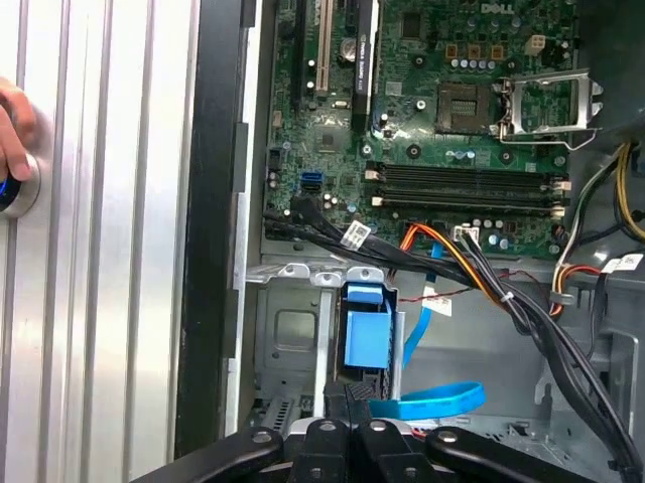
What is the distance between the camera and the point at column 131, row 119? A rough figure will do.
Answer:
0.36 m
Let me check the distance from the point at column 131, row 119 to the point at column 454, row 311. A rough figure will do.
Answer:
0.33 m
How far is the point at column 385, row 251 from where the picture was taken? A rough figure will do.
Answer:
0.26 m
How far away from the viewer does the point at column 196, row 342 sit? A rough figure will do.
Answer:
0.18 m
